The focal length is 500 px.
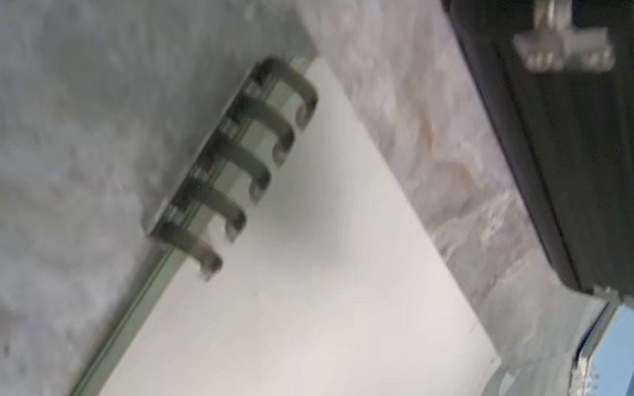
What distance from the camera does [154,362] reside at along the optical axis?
0.349ft

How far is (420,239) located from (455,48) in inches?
2.35

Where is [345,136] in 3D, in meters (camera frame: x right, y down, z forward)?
(0.006, -0.015, 0.144)

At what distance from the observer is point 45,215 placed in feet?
0.27

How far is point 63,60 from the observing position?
0.271ft

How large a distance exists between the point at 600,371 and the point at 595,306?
57 millimetres

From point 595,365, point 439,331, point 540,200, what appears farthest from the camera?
point 595,365

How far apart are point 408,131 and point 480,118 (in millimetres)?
46

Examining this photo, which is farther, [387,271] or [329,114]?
[387,271]

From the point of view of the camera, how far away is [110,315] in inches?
3.80

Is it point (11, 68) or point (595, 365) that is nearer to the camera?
point (11, 68)

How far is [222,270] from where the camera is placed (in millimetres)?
116

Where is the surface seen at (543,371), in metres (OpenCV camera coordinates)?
(0.136, 0.102, 0.335)

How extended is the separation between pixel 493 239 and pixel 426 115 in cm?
8.3

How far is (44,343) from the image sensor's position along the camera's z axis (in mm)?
87

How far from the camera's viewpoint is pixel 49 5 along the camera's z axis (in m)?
0.08

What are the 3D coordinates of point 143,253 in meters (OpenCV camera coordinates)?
(-0.037, 0.011, 0.100)

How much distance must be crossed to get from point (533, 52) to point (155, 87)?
0.11 metres

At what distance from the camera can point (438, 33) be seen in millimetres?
169

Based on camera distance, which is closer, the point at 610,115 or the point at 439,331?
the point at 610,115

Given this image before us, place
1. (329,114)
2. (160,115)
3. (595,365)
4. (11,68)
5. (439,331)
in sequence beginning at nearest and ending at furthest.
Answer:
(11,68) < (160,115) < (329,114) < (439,331) < (595,365)

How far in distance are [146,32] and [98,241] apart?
39mm

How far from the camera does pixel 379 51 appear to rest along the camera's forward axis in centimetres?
15.0
